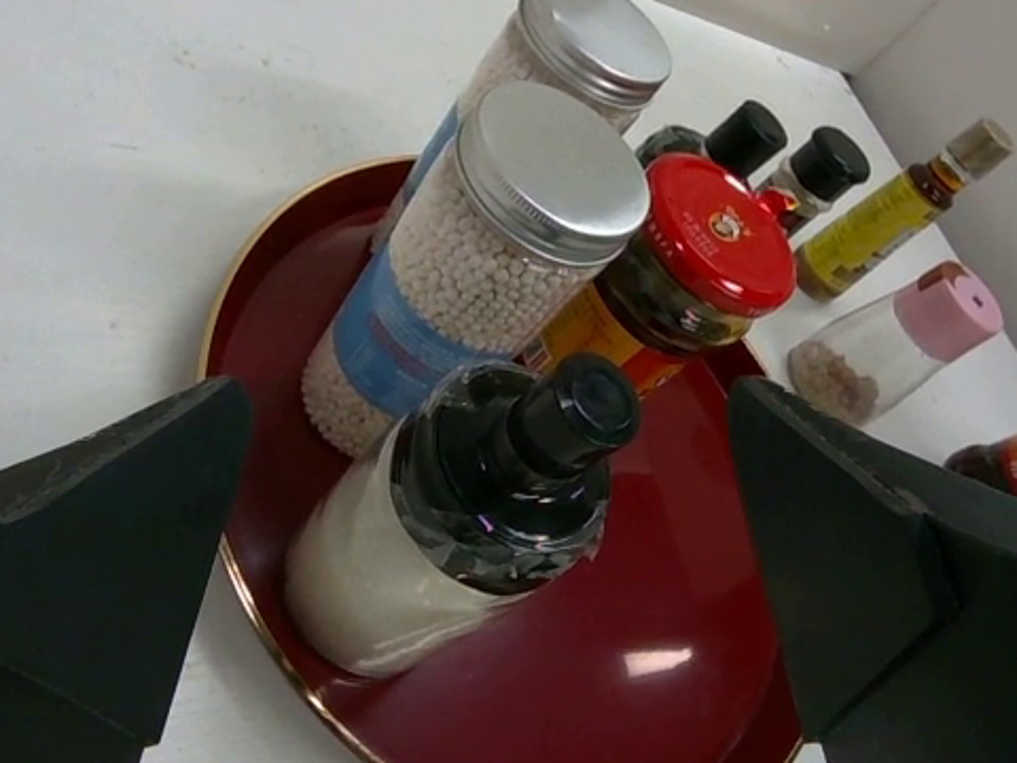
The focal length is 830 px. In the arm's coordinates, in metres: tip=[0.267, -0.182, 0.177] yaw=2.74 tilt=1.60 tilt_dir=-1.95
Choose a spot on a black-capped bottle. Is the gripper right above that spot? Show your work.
Black-capped bottle: pixel (475, 503)
Going straight down, the gripper lands at: (223, 661)
Error right in the image ≈ 0.027 m
Error up in the image ≈ 0.009 m
Image right, in the arm's axes = (cos(yaw), sin(yaw)) = (cos(2.74), sin(2.74)) = (-0.920, 0.391)
Image up, in the arm's axes = (-sin(yaw), cos(yaw)) = (-0.391, -0.920)
Move = error right × image right + error up × image up = 0.027 × (-0.920, 0.391) + 0.009 × (-0.391, -0.920) = (-0.028, 0.002) m
Goal = tip + move = (0.267, -0.182) + (-0.028, 0.002) = (0.239, -0.180) m
Length of the move = √((-0.028)² + 0.002²) = 0.028 m
Lined up (within 0.02 m)? 0.028 ≥ 0.02, so no
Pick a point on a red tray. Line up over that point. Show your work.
Red tray: pixel (632, 685)
Going straight down, the gripper lands at: (223, 661)
Error right in the image ≈ 0.156 m
Error up in the image ≈ 0.015 m (measured in the arm's xy plane; from this camera angle, the point appears below the landing spot)
Image right, in the arm's axes = (cos(yaw), sin(yaw)) = (cos(2.74), sin(2.74)) = (-0.920, 0.391)
Image up, in the arm's axes = (-sin(yaw), cos(yaw)) = (-0.391, -0.920)
Move = error right × image right + error up × image up = 0.156 × (-0.920, 0.391) + 0.015 × (-0.391, -0.920) = (-0.149, 0.047) m
Goal = tip + move = (0.267, -0.182) + (-0.149, 0.047) = (0.118, -0.135) m
Length of the move = √((-0.149)² + 0.047²) = 0.156 m
Already lined up (within 0.02 m)? 0.156 ≥ 0.02, so no
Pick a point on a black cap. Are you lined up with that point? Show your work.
Black cap: pixel (748, 138)
Going straight down, the gripper lands at: (223, 661)
Error right in the image ≈ 0.125 m
Error up in the image ≈ 0.180 m
Image right, in the arm's axes = (cos(yaw), sin(yaw)) = (cos(2.74), sin(2.74)) = (-0.920, 0.391)
Image up, in the arm's axes = (-sin(yaw), cos(yaw)) = (-0.391, -0.920)
Move = error right × image right + error up × image up = 0.125 × (-0.920, 0.391) + 0.180 × (-0.391, -0.920) = (-0.185, -0.117) m
Goal = tip + move = (0.267, -0.182) + (-0.185, -0.117) = (0.082, -0.299) m
Length of the move = √((-0.185)² + (-0.117)²) = 0.219 m
Lined up (within 0.02 m)? 0.219 ≥ 0.02, so no
